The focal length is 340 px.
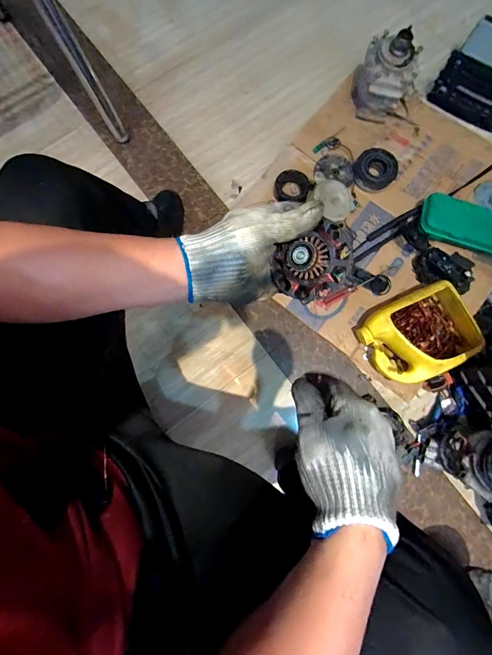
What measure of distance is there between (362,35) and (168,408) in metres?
1.149

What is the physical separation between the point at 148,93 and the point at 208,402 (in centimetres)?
86.8

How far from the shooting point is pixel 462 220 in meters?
0.816

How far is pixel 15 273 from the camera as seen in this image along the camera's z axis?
28.3cm

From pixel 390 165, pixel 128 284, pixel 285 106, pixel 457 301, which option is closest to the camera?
pixel 128 284

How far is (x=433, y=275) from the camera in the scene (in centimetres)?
78.5

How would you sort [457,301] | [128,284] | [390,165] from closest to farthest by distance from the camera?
[128,284], [457,301], [390,165]

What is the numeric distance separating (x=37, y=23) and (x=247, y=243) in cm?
114.1

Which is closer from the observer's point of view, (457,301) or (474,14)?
(457,301)

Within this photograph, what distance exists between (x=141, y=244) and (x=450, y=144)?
38.34 inches

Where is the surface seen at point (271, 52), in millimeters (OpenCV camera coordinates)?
(73, -793, 968)

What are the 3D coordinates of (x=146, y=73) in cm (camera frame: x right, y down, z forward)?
(-28.3, -72.7, 96.0)

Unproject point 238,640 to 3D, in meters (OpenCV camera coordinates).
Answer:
(-0.006, 0.248, 0.265)

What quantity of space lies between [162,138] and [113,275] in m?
0.780

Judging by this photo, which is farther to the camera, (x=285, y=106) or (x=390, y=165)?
(x=285, y=106)

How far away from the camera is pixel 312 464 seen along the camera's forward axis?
25.3cm

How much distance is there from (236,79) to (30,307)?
963 mm

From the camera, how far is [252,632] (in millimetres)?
259

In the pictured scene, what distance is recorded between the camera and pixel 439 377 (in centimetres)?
76.6

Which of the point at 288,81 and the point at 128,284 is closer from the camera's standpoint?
the point at 128,284

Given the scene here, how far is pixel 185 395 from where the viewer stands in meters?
0.796

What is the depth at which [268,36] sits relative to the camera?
0.984 metres

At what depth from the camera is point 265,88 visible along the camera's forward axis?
96.1 centimetres
